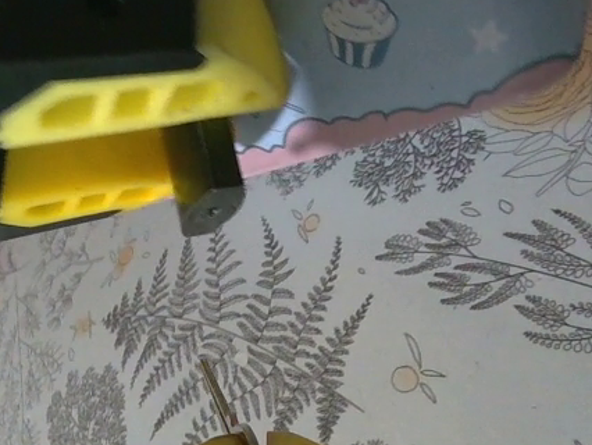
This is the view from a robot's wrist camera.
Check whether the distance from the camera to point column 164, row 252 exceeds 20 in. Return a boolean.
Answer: false
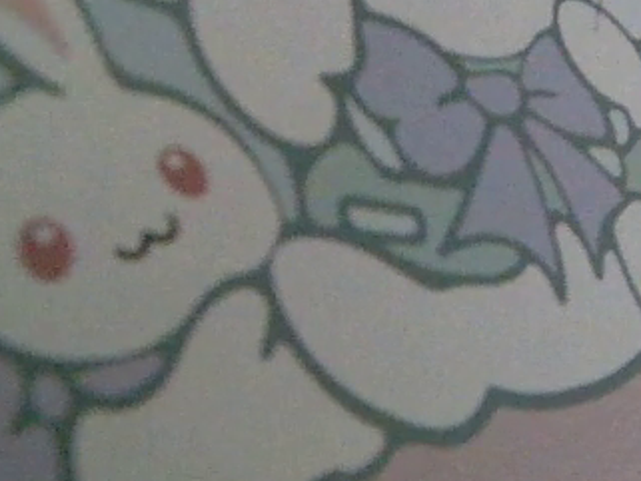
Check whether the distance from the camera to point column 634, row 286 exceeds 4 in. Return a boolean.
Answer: false
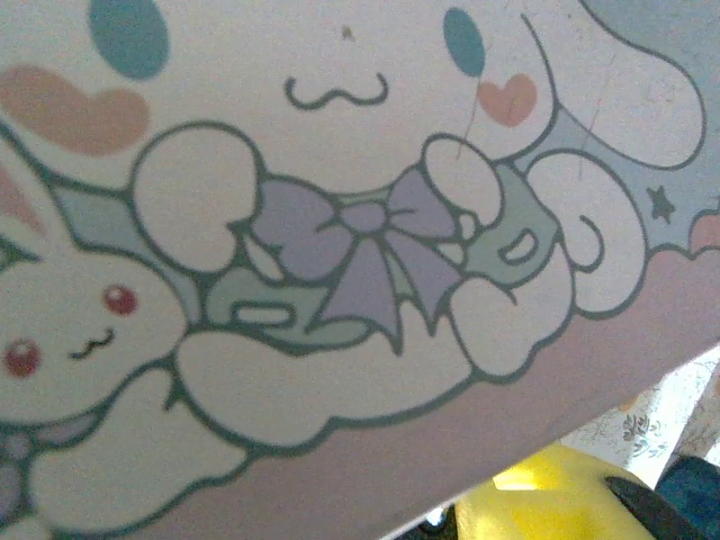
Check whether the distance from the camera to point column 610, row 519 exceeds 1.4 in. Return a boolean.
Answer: true
